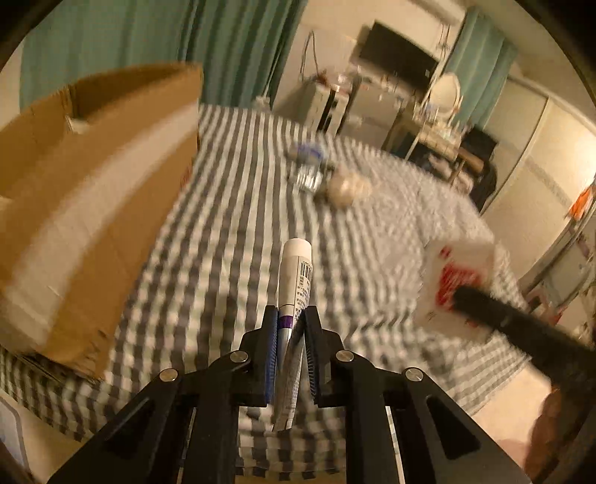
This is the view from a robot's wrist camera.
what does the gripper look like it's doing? it seems to be picking up or moving a slim white tube, maybe to pack it in a box.
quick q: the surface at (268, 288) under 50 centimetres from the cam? Yes.
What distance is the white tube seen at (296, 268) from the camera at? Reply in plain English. Maybe 14.1 centimetres.
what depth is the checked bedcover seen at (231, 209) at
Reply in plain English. The depth is 25.7 centimetres.
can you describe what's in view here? a black gripper is over a bed with a black and white checked cover, with a slim white tube between its jaws. an open cardboard box sits on the left, a few small items lie further back, and another dark gripper arm is on the right by a white packet with red markings. behind the bed there are green curtains, a wall-mounted screen and a cluttered dressing table.
